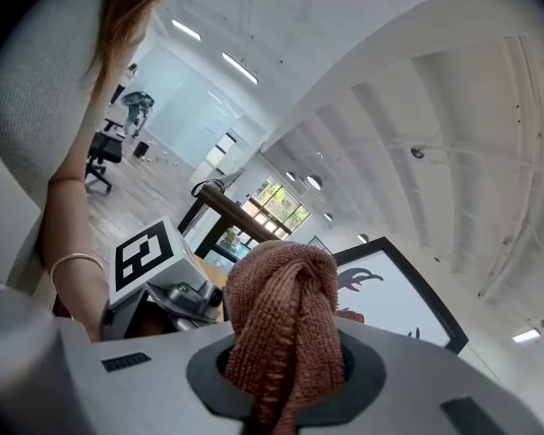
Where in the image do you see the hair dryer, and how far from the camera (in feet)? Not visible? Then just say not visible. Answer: not visible
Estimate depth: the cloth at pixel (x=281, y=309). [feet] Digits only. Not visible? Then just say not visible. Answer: 0.2
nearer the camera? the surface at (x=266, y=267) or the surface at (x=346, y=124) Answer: surface at (x=266, y=267)
